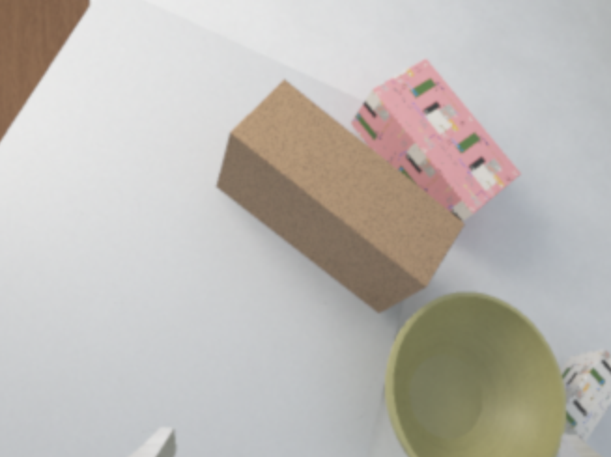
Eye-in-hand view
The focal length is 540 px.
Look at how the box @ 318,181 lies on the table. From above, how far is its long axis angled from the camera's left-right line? Approximately 36°
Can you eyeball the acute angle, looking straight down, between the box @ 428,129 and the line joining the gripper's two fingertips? Approximately 48°
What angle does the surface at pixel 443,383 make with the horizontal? Approximately 0°
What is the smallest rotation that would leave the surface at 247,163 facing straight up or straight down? Approximately 90°
